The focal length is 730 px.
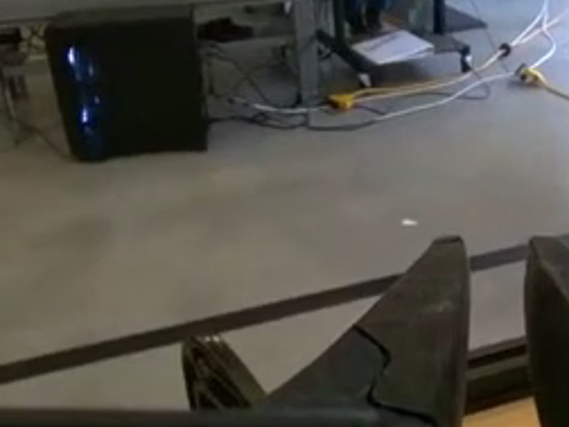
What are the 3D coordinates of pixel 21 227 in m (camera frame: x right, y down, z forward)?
(-0.784, 0.033, 2.446)

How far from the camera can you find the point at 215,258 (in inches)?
84.96

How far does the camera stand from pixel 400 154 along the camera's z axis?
266.1cm

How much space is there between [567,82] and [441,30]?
78.2 centimetres

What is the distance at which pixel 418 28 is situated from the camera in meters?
3.665

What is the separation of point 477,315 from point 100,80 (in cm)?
168.2

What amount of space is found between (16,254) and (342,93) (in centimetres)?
147.8

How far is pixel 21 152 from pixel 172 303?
129.4 centimetres

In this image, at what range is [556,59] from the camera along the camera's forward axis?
3444mm

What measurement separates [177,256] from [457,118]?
1317mm

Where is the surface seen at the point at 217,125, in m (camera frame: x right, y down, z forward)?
(-0.257, -0.363, 3.071)

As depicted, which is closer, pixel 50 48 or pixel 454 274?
pixel 454 274

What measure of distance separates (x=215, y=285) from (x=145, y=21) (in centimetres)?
112.9

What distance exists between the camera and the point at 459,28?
3.888m

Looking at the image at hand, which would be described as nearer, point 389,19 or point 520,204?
point 520,204

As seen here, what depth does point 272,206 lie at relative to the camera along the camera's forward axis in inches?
94.59

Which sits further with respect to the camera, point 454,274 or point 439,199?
point 439,199

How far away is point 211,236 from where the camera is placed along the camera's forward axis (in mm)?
2280

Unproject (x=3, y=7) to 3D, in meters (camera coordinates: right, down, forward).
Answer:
(-0.987, -0.743, 2.798)

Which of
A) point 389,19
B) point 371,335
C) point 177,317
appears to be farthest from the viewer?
point 389,19

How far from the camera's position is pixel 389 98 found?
124.64 inches

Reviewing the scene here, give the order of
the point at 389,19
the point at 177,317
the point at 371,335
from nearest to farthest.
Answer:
1. the point at 371,335
2. the point at 177,317
3. the point at 389,19

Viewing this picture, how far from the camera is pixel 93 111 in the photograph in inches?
111.84
